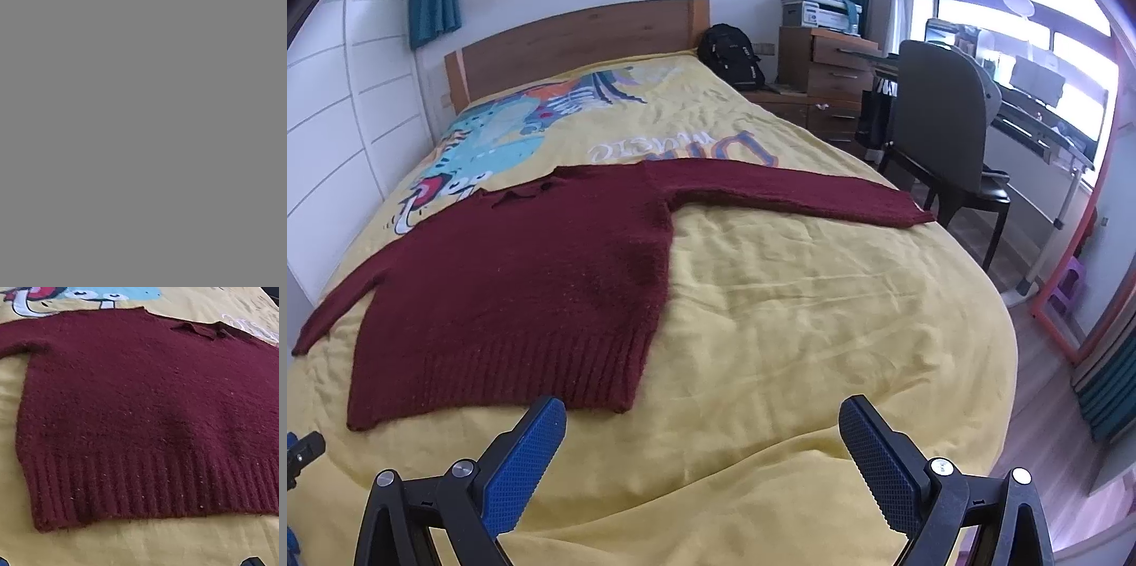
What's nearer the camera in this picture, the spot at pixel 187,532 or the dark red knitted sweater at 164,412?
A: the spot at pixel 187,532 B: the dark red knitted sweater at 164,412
A
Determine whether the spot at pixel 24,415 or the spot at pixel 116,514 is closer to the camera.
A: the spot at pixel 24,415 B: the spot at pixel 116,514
B
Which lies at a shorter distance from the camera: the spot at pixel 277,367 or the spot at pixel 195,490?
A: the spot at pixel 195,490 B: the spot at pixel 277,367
A
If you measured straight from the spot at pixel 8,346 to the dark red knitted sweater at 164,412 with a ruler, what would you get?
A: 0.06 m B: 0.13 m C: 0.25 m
C
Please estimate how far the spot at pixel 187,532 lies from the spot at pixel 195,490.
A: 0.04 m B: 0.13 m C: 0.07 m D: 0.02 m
A
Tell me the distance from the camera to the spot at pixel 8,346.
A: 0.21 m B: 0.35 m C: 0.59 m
B
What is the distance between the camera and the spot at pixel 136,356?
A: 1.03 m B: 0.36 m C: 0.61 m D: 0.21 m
B
